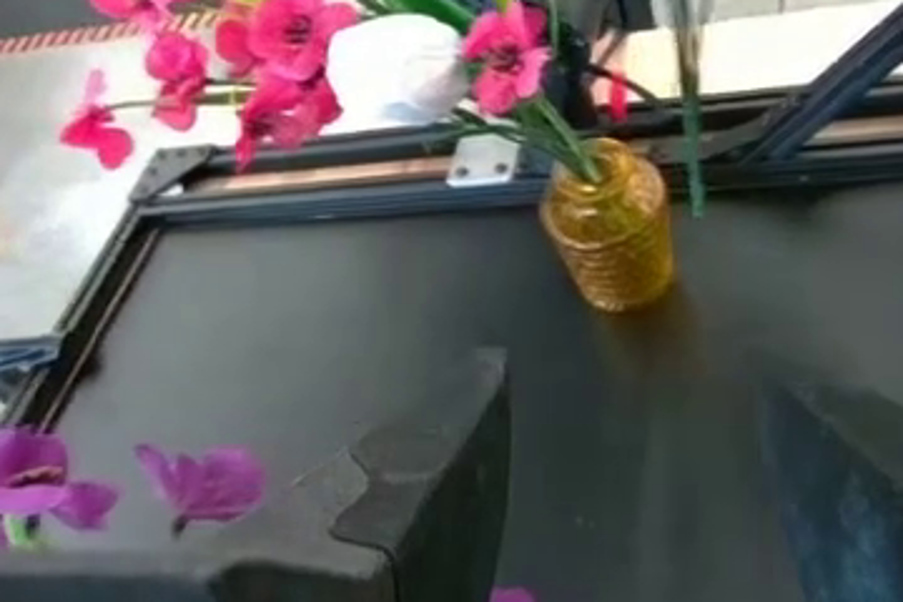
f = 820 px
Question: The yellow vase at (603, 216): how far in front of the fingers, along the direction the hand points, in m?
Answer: 0.343 m

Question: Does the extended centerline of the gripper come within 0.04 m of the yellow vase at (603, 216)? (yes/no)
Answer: no

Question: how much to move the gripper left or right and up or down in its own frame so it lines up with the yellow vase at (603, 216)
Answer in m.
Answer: 0.011 m right; 0.089 m down

